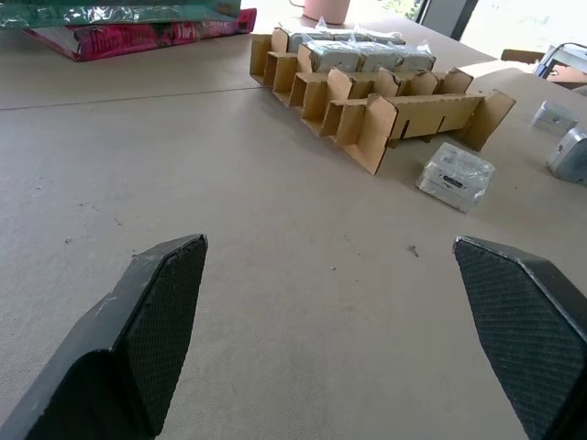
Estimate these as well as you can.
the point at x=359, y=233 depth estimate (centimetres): 20.1
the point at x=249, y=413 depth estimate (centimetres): 11.9
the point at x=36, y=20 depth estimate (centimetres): 25.3
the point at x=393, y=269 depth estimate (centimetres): 18.5
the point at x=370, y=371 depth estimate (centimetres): 13.9
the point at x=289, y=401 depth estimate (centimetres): 12.4
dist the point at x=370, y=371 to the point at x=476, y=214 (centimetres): 15.4
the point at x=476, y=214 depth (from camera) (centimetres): 24.3
